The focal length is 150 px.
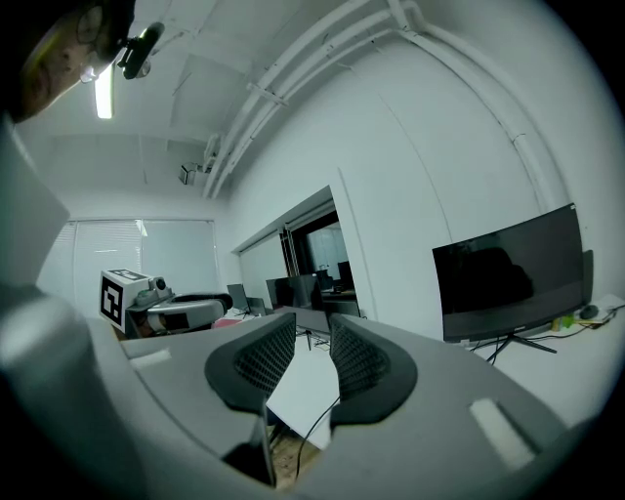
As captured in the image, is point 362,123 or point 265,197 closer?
point 362,123

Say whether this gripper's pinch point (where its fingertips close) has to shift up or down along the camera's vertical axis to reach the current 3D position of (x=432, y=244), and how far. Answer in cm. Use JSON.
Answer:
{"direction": "up", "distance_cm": 5.7}

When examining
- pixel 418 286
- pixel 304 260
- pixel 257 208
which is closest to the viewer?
pixel 418 286

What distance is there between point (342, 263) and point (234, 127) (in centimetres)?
173.9

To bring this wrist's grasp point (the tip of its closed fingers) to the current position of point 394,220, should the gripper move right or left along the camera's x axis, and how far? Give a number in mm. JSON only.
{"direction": "right", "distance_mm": 443}

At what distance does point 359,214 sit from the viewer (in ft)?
2.82

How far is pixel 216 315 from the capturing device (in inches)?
6.12

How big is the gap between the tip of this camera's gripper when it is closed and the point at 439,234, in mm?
788

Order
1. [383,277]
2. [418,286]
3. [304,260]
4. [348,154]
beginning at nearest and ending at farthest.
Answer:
[418,286]
[383,277]
[348,154]
[304,260]

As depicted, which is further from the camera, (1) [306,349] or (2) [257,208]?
(2) [257,208]

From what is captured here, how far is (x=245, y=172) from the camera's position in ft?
6.43

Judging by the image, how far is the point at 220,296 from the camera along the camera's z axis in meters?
0.20

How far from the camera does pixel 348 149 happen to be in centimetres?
88.1

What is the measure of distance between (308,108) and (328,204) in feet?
3.21

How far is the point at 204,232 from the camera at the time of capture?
2162mm

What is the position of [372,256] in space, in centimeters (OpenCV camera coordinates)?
(34.4, 6.3, 81.5)

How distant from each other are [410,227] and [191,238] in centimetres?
281.1

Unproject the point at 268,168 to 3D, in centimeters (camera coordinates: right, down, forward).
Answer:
(-51.1, -87.9, 153.3)

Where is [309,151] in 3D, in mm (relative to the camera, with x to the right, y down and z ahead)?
(-32, -783, 1112)

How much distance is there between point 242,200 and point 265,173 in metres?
0.67

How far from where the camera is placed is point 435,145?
545 mm

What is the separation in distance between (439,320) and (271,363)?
882 millimetres

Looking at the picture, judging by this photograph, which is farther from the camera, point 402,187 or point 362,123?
point 362,123

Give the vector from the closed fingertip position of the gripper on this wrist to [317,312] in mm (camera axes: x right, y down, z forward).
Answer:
(35, 335, 695)

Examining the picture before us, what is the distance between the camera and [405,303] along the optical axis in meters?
0.69

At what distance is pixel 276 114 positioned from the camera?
57.20 inches

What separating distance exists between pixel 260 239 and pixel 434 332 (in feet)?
6.50
